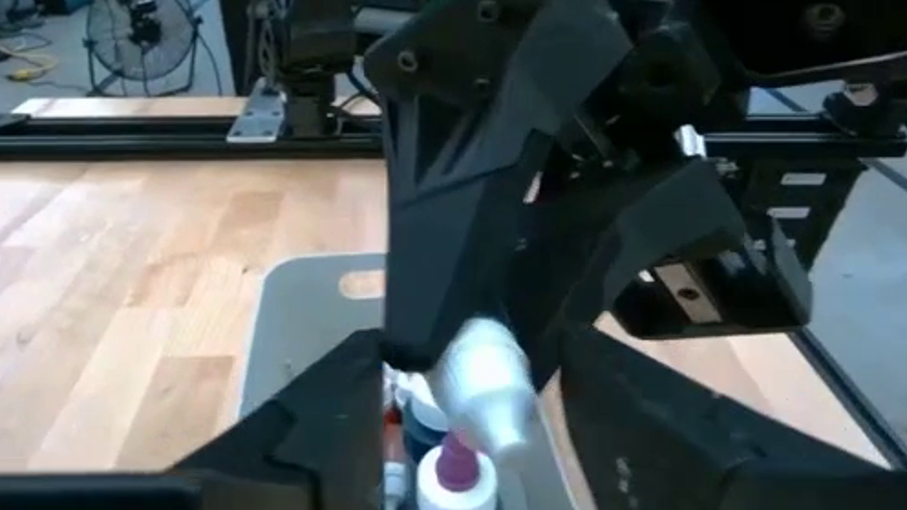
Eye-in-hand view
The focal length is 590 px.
**How far is the fingertip position from the grey tray at x=308, y=315?**
23.5 cm.

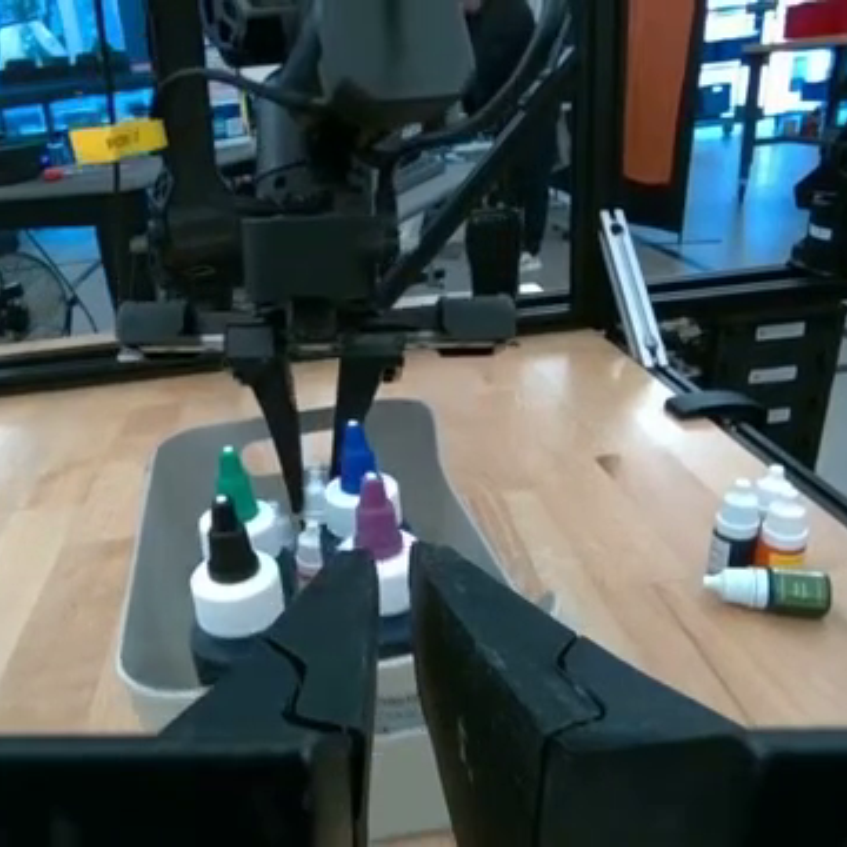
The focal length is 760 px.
**How far is the fingertip position from the smaller bottle at x=787, y=591?**
29.8 cm.

